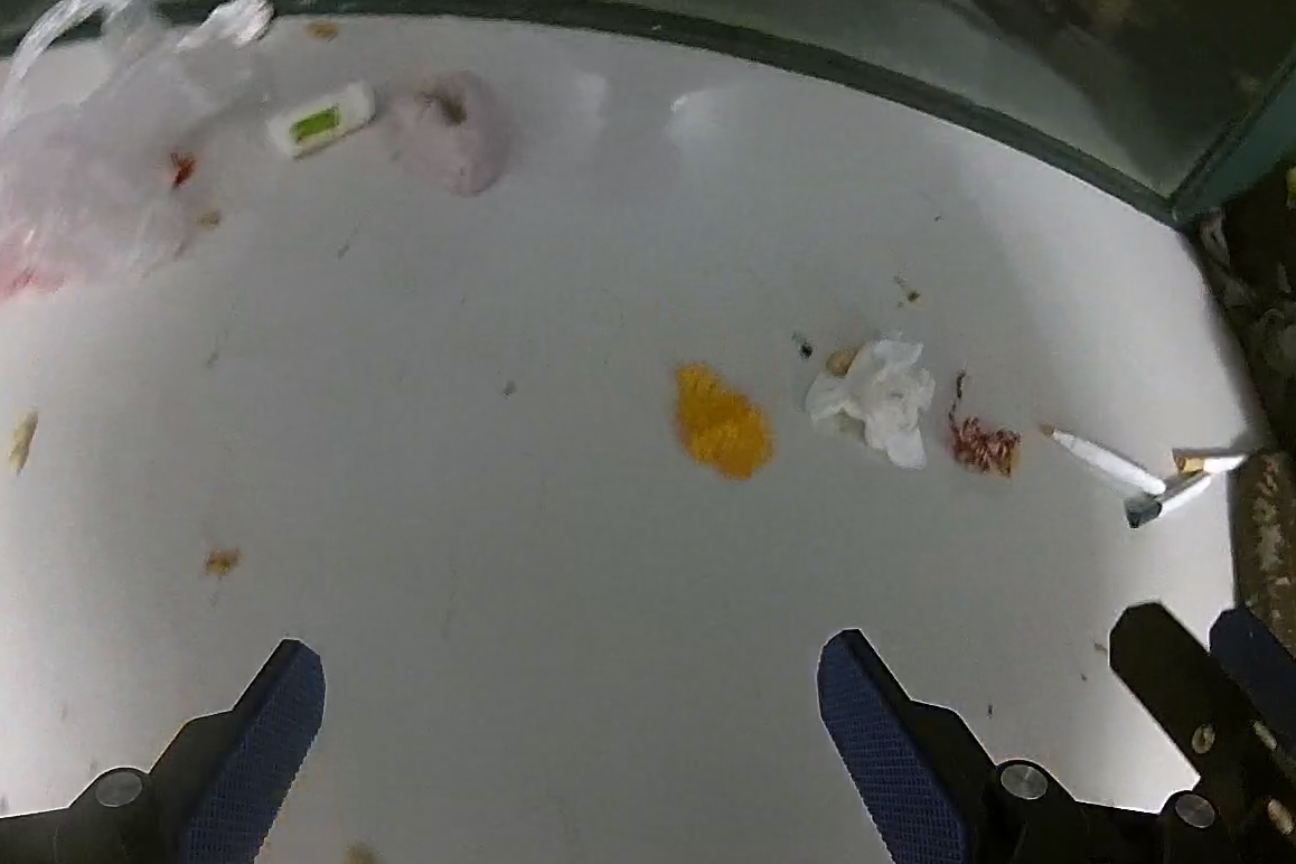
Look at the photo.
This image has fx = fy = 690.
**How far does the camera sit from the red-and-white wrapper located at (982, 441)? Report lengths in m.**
0.329 m.

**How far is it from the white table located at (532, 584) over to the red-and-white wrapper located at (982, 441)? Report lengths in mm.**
253 mm.

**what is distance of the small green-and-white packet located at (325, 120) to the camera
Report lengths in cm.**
35.5 cm.

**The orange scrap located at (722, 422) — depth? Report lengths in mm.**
317 mm.

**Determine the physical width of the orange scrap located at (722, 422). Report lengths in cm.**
5.6 cm.

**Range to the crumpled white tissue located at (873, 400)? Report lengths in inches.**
12.3 in.

